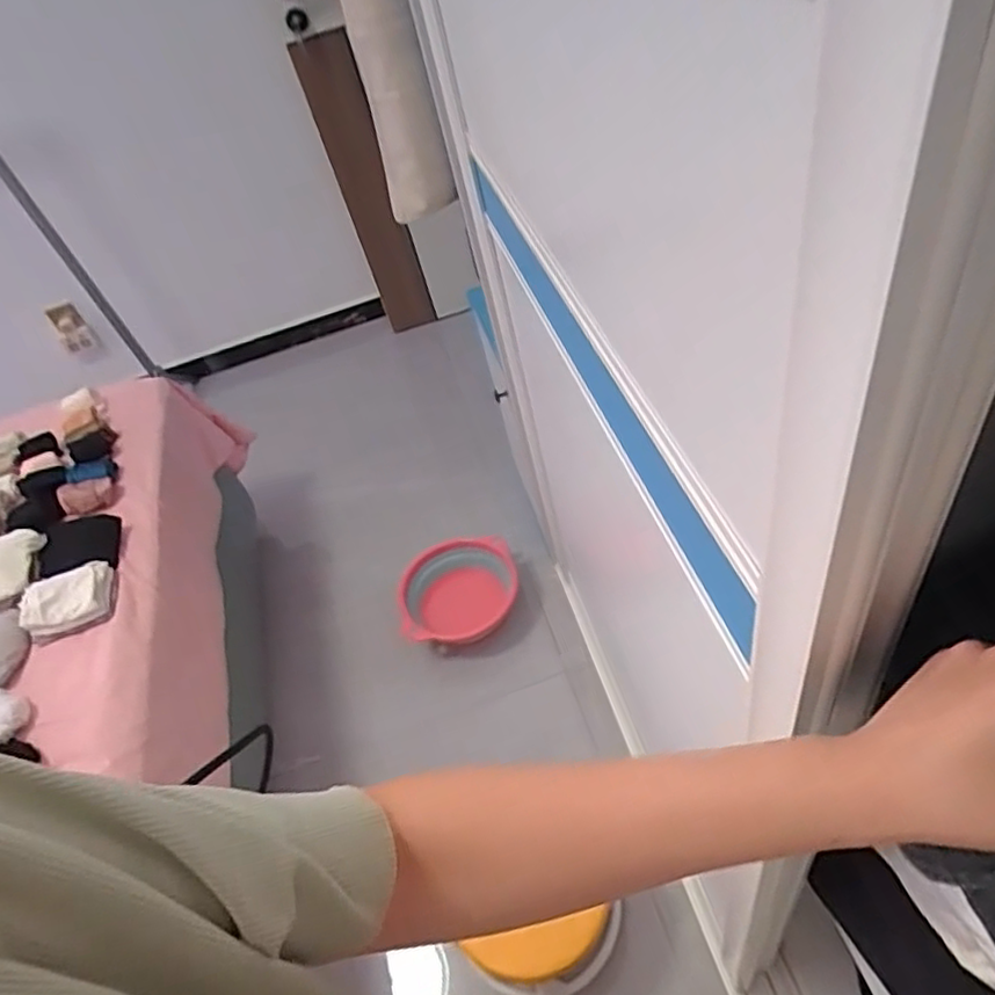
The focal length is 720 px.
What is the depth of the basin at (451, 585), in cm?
165.3
